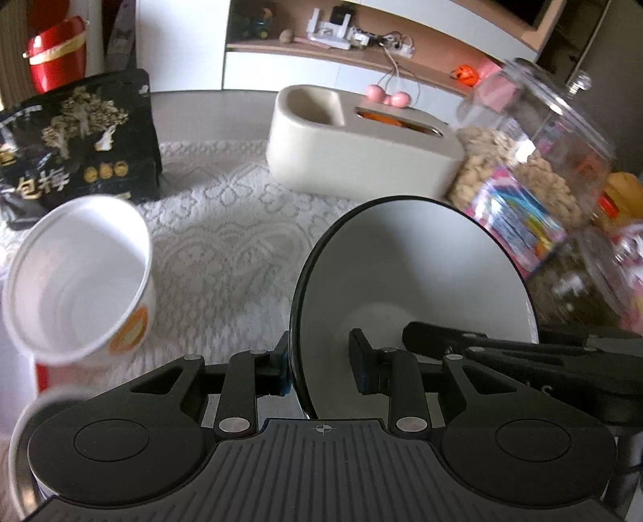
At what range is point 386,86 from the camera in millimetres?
1388

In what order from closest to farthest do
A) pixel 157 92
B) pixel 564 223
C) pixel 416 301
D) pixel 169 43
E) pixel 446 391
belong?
pixel 446 391, pixel 416 301, pixel 564 223, pixel 169 43, pixel 157 92

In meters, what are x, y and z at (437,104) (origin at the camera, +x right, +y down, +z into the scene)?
(0.677, -0.948, 1.502)

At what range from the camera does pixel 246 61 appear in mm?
1181

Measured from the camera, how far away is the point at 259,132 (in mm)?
1136

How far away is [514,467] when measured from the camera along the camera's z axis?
40 mm

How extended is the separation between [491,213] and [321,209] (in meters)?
0.22

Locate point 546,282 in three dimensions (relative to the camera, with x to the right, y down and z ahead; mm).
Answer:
(269, 22, 289)

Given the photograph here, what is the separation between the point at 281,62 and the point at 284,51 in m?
0.06

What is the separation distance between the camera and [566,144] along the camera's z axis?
281 millimetres

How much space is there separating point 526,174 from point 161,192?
0.48 meters

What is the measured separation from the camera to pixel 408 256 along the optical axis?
18.6 centimetres

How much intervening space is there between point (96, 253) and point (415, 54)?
2013mm

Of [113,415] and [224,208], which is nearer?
[113,415]

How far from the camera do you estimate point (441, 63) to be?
156.4 cm

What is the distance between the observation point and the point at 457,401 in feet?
0.23

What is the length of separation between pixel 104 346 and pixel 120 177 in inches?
7.85

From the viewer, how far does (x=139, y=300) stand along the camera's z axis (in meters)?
0.17

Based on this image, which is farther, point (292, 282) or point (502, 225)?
point (502, 225)

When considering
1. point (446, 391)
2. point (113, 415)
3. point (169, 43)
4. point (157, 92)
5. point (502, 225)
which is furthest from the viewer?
point (157, 92)

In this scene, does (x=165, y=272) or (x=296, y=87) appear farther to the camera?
(x=296, y=87)

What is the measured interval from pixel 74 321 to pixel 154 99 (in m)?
1.43

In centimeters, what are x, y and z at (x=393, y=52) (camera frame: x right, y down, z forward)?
(42.8, -130.1, 146.6)
